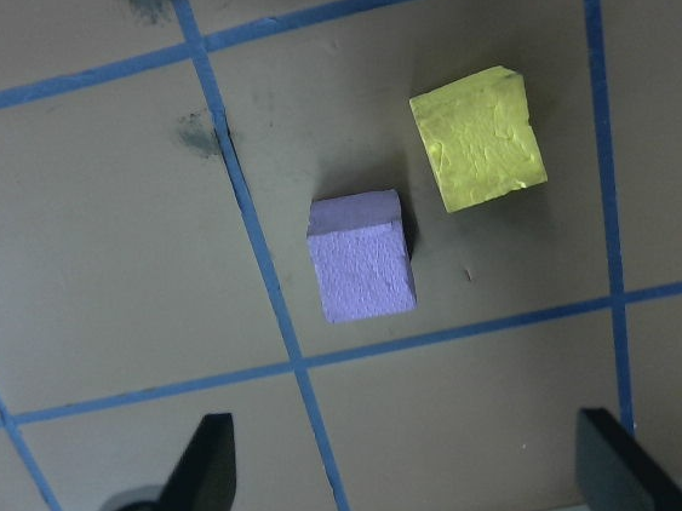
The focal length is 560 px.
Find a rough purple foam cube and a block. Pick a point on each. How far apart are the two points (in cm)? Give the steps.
Rough purple foam cube: pixel (357, 248), depth ≈ 32.5 cm
Block: pixel (479, 139), depth ≈ 30.7 cm
Offset in the image plane ≈ 9.0 cm
Depth offset = 32.5 - 30.7 = 1.8 cm
Straight-line distance = √(offset in the image plane² + depth offset²) = √(9.0² + 1.8²) = 9.2 cm
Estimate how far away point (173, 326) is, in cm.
41.5
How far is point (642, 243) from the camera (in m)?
0.39
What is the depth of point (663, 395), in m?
0.43
